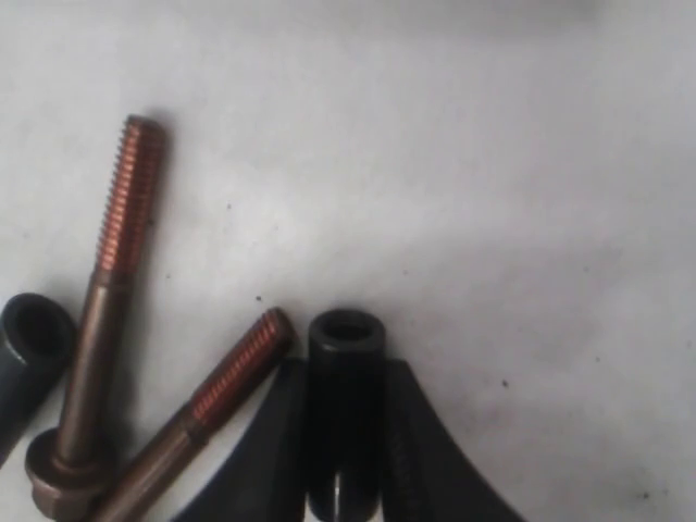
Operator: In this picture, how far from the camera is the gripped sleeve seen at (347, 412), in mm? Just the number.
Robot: 96
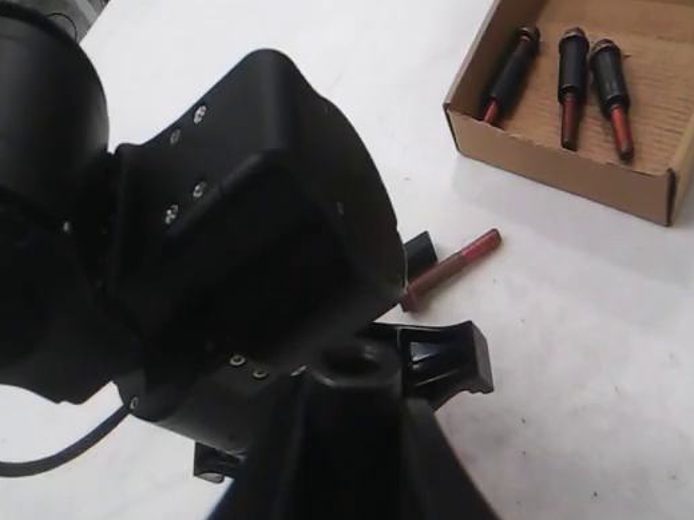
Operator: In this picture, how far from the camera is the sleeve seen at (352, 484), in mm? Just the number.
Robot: 98
